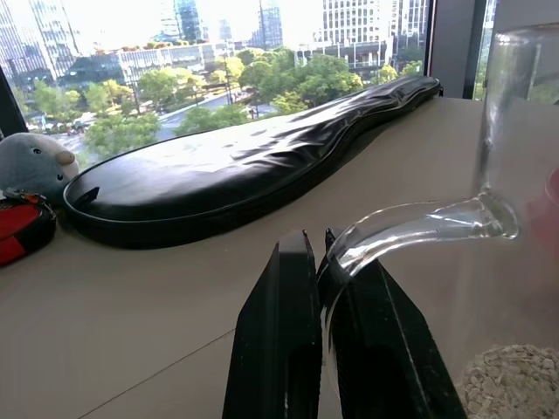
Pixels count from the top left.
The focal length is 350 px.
The surface at <306, 291> is how far from the surface at <329, 166>? A rough figure will do.
Around 241 millimeters.

Order the surface at <381, 133> and the surface at <502, 366> by distance to the camera: which is closest?
The surface at <502, 366>.

What depth does the camera see the surface at <355, 273> at? A rough figure will do.
Around 73 millimeters.

